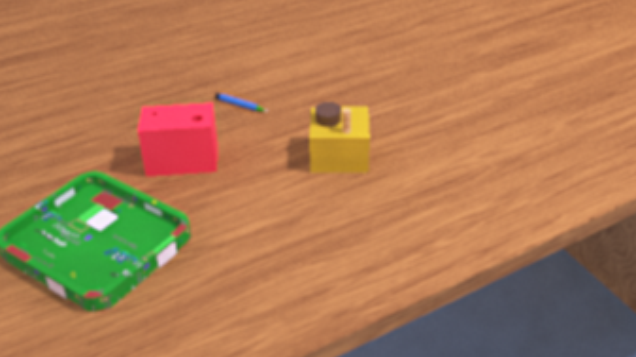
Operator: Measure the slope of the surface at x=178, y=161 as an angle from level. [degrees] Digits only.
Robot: 90
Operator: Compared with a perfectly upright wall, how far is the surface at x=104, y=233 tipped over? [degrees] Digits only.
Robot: 90
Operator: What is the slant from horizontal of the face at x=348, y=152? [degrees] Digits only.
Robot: 90
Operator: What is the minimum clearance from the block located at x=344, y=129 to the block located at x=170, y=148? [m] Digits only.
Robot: 0.121
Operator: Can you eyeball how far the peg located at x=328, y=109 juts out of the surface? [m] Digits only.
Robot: 0.017
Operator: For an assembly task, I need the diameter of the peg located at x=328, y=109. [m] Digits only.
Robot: 0.034
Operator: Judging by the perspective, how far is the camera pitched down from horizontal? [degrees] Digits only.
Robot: 39
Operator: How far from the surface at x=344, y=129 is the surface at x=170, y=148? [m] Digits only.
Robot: 0.219
